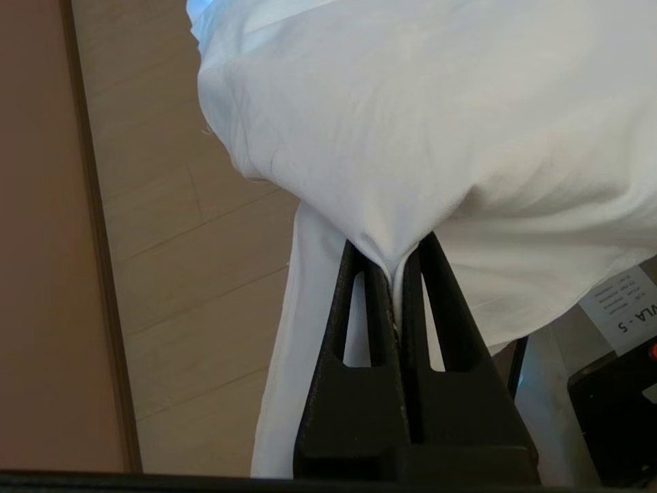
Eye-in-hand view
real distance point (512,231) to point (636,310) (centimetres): 64
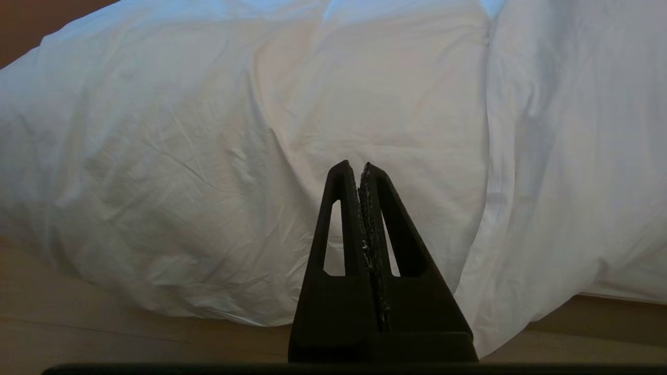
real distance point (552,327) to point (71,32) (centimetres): 109
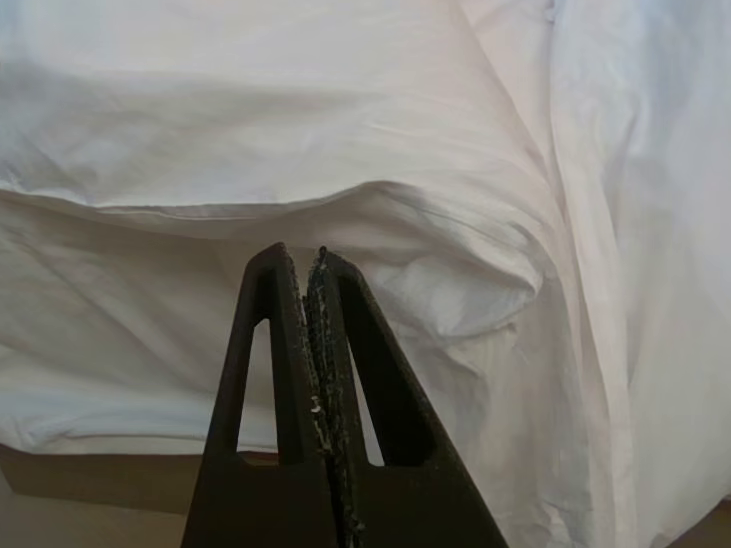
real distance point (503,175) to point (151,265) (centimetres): 27
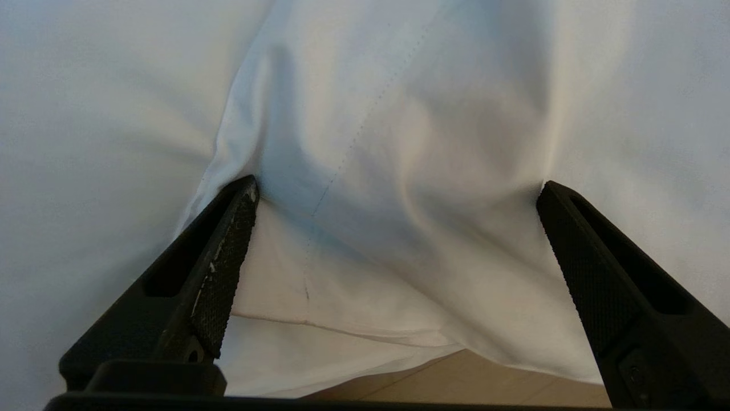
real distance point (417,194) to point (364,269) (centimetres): 4
